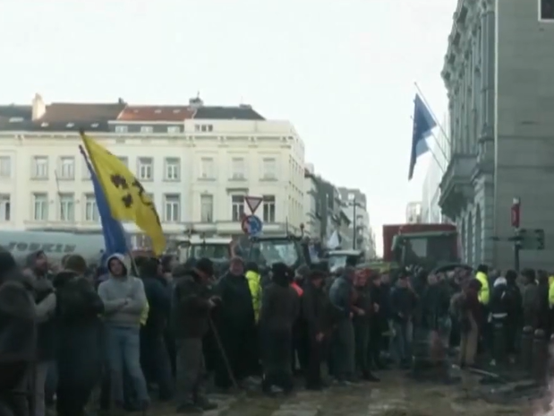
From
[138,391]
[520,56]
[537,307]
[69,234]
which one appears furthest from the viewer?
[69,234]

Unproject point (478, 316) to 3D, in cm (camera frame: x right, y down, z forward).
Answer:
(363, 196, 2006)

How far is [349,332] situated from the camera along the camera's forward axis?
1788 cm

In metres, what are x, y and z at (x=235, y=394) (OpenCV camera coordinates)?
(-0.58, 2.65, 15.97)

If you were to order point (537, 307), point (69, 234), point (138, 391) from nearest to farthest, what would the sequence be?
1. point (138, 391)
2. point (537, 307)
3. point (69, 234)

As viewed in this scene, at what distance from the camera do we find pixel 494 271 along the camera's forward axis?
86.3ft

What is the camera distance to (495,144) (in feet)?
136

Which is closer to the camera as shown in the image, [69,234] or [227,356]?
[227,356]

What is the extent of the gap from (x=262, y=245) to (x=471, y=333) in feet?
34.1

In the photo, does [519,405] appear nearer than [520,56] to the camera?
Yes

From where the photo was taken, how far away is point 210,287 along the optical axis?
51.0 feet

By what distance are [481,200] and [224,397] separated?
2986 centimetres

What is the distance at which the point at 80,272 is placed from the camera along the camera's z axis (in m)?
12.6

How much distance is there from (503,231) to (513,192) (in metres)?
1.58

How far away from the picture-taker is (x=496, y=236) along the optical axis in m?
41.5

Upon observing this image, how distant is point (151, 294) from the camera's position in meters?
14.6

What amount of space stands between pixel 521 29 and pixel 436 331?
72.2ft

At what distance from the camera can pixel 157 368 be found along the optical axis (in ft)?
48.8

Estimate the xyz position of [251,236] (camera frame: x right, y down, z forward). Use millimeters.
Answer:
(-577, 630, 25166)

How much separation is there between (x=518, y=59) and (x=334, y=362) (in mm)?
24980

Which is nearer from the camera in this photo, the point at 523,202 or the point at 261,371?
the point at 261,371

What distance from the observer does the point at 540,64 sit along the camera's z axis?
1592 inches

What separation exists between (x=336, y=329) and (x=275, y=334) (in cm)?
193
